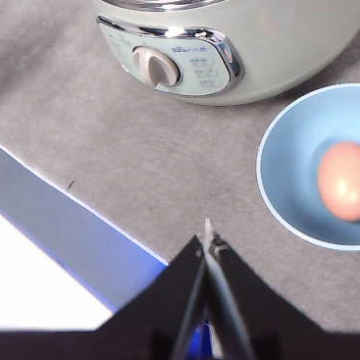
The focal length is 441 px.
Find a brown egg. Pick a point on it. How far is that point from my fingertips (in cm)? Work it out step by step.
Where the fingertips would meet: at (207, 244), depth ≈ 13.4 cm
Brown egg: at (349, 181), depth ≈ 30.2 cm
Forward = object depth - fingertip depth = 30.2 - 13.4 = 16.8 cm
Right of the fingertips ≈ 9.7 cm
Down from the fingertips ≈ -1.1 cm
Total distance = sqrt(forward^2 + right^2 + down^2) = sqrt(16.8^2 + 9.7^2 + (-1.1)^2) = 19.4 cm
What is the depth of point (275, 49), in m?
0.322
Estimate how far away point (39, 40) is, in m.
0.529
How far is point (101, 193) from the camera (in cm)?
40.6
